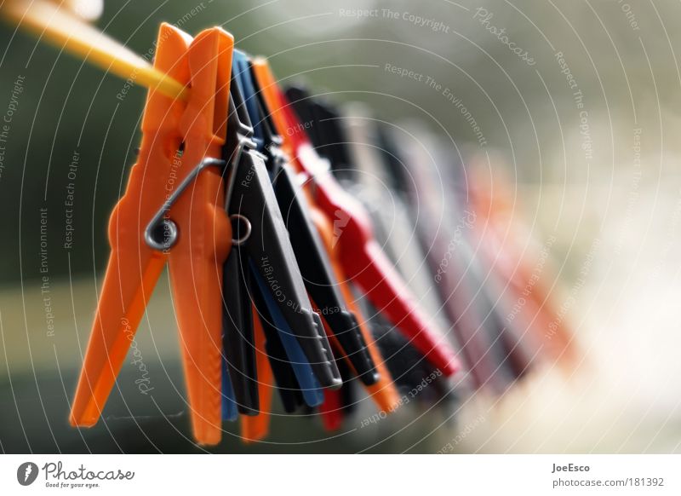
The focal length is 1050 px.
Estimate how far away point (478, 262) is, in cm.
26.7
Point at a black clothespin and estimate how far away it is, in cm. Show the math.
Position in the image: (273, 254)
Opposite edges: (232, 77), (314, 395)
Size in the image = sqrt((314 - 232)**2 + (395 - 77)**2) = 328 px
True size ~ 6.3 cm
Depth = focal length * true size / size in the image = 1050 * 6.3 / 328 = 20.2 cm
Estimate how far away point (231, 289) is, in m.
0.20
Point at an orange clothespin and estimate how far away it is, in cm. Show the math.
Position in the image: (172, 239)
Opposite edges: (94, 423), (199, 34)
Size in the image = sqrt((199 - 94)**2 + (423 - 34)**2) = 403 px
True size ~ 7.6 cm
Depth = focal length * true size / size in the image = 1050 * 7.6 / 403 = 19.8 cm
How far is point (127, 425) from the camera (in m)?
0.25
